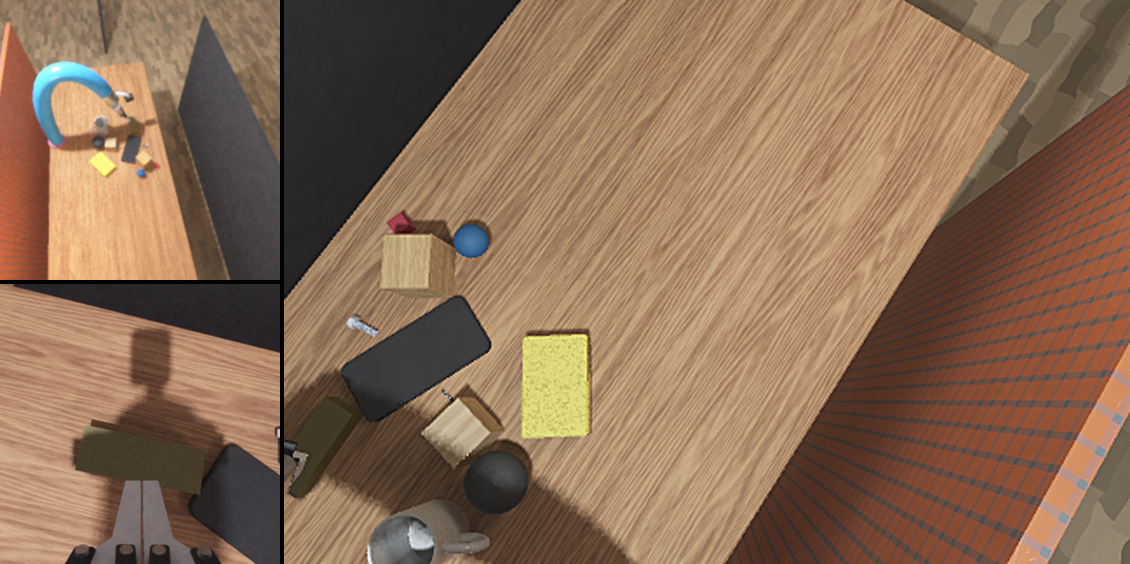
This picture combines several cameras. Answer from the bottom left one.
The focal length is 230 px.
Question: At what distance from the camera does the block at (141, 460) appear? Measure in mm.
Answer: ~192 mm

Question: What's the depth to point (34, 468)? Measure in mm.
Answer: ~205 mm

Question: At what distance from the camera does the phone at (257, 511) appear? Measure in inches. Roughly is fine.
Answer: ~8 in

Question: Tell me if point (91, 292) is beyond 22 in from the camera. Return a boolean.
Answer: true

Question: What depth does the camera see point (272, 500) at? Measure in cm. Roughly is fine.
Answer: ~21 cm

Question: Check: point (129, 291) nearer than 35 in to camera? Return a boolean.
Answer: true

